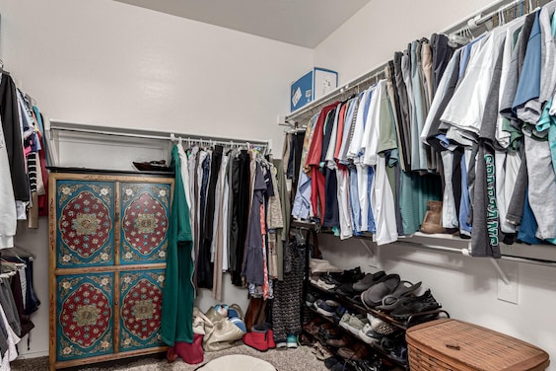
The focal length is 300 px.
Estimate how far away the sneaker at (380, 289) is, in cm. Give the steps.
Opposite edges: (363, 304), (399, 276)
True size across the view ≈ 27.5 cm
Apparent size = sqrt((399 - 363)^2 + (304 - 276)^2) = 46 px
Depth = focal length * true size / apparent size = 300 * 27.5 / 46 = 179.3 cm
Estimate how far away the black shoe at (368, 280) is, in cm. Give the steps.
Opposite edges: (353, 290), (383, 271)
True size across the view ≈ 24.1 cm
Apparent size = sqrt((383 - 353)^2 + (290 - 271)^2) = 36 px
Depth = focal length * true size / apparent size = 300 * 24.1 / 36 = 200.8 cm
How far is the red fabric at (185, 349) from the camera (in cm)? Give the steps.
Opposite edges: (166, 352), (203, 352)
True size across the view ≈ 27.7 cm
Apparent size = 203 - 166 = 37 px
Depth = focal length * true size / apparent size = 300 * 27.7 / 37 = 224.6 cm
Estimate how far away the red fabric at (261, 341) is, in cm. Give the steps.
Opposite edges: (242, 340), (274, 340)
True size across the view ≈ 26.2 cm
Apparent size = 274 - 242 = 32 px
Depth = focal length * true size / apparent size = 300 * 26.2 / 32 = 245.6 cm
